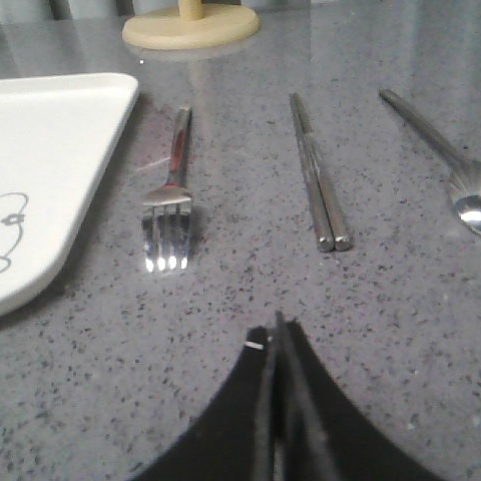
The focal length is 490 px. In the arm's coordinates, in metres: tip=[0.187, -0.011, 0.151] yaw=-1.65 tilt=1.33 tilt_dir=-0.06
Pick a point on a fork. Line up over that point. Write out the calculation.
Fork: at (167, 214)
Spot straight below the gripper: (296, 469)
Error right in the picture ≈ -0.055 m
Error up in the picture ≈ 0.120 m
Picture right, in the arm's axes = (cos(yaw), sin(yaw)) = (cos(-1.65), sin(-1.65)) = (-0.079, -0.997)
Picture up, in the arm's axes = (-sin(yaw), cos(yaw)) = (0.997, -0.079)
Move = error right × picture right + error up × picture up = -0.055 × (-0.079, -0.997) + 0.120 × (0.997, -0.079) = (0.124, 0.045) m
Goal = tip + move = (0.187, -0.011) + (0.124, 0.045) = (0.311, 0.034) m
Distance to move = √(0.124² + 0.045²) = 0.132 m
Lined up already (within 0.02 m)? 0.132 ≥ 0.02, so no
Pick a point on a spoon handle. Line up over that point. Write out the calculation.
Spoon handle: at (457, 160)
Spot straight below the gripper: (296, 469)
Error right in the picture ≈ 0.098 m
Error up in the picture ≈ 0.172 m
Picture right, in the arm's axes = (cos(yaw), sin(yaw)) = (cos(-1.65), sin(-1.65)) = (-0.079, -0.997)
Picture up, in the arm's axes = (-sin(yaw), cos(yaw)) = (0.997, -0.079)
Move = error right × picture right + error up × picture up = 0.098 × (-0.079, -0.997) + 0.172 × (0.997, -0.079) = (0.164, -0.111) m
Goal = tip + move = (0.187, -0.011) + (0.164, -0.111) = (0.351, -0.122) m
Distance to move = √(0.164² + (-0.111)²) = 0.198 m
Lined up already (within 0.02 m)? 0.198 ≥ 0.02, so no
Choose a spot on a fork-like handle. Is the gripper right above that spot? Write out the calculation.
Fork-like handle: at (183, 119)
Spot straight below the gripper: (296, 469)
Error right in the picture ≈ -0.066 m
Error up in the picture ≈ 0.246 m
Picture right, in the arm's axes = (cos(yaw), sin(yaw)) = (cos(-1.65), sin(-1.65)) = (-0.079, -0.997)
Picture up, in the arm's axes = (-sin(yaw), cos(yaw)) = (0.997, -0.079)
Move = error right × picture right + error up × picture up = -0.066 × (-0.079, -0.997) + 0.246 × (0.997, -0.079) = (0.250, 0.046) m
Goal = tip + move = (0.187, -0.011) + (0.250, 0.046) = (0.437, 0.035) m
Distance to move = √(0.250² + 0.046²) = 0.254 m
Lined up (within 0.02 m)? 0.254 ≥ 0.02, so no
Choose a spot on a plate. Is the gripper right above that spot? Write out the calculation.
Plate: at (34, 140)
Spot straight below the gripper: (296, 469)
Error right in the picture ≈ -0.164 m
Error up in the picture ≈ 0.229 m
Picture right, in the arm's axes = (cos(yaw), sin(yaw)) = (cos(-1.65), sin(-1.65)) = (-0.079, -0.997)
Picture up, in the arm's axes = (-sin(yaw), cos(yaw)) = (0.997, -0.079)
Move = error right × picture right + error up × picture up = -0.164 × (-0.079, -0.997) + 0.229 × (0.997, -0.079) = (0.241, 0.145) m
Goal = tip + move = (0.187, -0.011) + (0.241, 0.145) = (0.428, 0.134) m
Distance to move = √(0.241² + 0.145²) = 0.281 m
Lined up (within 0.02 m)? 0.281 ≥ 0.02, so no
